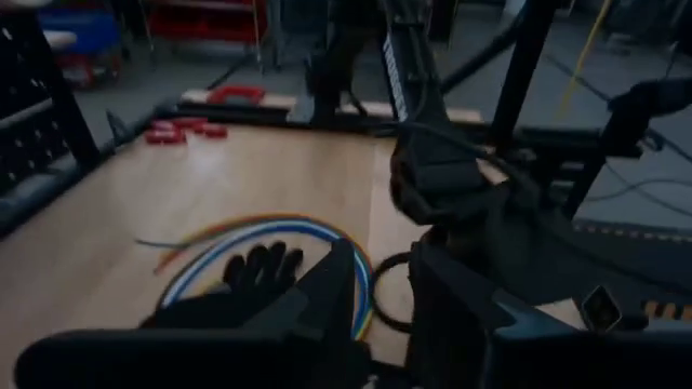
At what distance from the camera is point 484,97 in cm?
300.7

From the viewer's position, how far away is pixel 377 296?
40.4cm

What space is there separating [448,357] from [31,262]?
21.32 inches

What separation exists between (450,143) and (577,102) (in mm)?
3654

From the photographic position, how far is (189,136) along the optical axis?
704 mm

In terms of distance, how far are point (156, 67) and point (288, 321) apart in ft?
13.512

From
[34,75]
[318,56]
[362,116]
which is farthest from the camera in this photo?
[362,116]

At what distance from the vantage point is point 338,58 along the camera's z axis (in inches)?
22.52

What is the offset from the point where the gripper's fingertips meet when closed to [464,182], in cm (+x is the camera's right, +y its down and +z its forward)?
(8.4, -3.2, 17.3)

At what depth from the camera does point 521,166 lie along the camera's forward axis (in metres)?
0.651

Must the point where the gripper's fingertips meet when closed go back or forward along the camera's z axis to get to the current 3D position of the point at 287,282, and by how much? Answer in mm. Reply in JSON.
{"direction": "forward", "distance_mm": 266}

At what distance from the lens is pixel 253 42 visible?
3.440 metres

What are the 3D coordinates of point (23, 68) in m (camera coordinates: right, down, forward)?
(-0.445, -0.177, 0.474)

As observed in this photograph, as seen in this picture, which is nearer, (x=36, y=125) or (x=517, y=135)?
(x=36, y=125)

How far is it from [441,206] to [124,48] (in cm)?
429.6

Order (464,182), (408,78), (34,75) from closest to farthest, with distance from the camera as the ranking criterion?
1. (464,182)
2. (408,78)
3. (34,75)

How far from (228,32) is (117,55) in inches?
41.42

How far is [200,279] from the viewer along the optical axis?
41.4 centimetres

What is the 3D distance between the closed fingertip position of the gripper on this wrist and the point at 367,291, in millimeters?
306

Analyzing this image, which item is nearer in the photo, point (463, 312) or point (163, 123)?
point (463, 312)

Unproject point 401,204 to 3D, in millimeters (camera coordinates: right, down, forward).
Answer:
(46, 6, 301)

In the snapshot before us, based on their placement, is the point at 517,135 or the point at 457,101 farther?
the point at 457,101

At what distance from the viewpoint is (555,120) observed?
2.870 metres

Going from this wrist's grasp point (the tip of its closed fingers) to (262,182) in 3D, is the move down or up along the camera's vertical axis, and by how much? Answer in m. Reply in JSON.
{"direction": "up", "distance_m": 0.045}

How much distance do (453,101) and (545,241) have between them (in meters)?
2.953

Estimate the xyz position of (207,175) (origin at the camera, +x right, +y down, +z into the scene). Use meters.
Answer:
(-0.241, -0.038, 0.594)

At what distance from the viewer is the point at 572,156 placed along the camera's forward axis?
702 millimetres
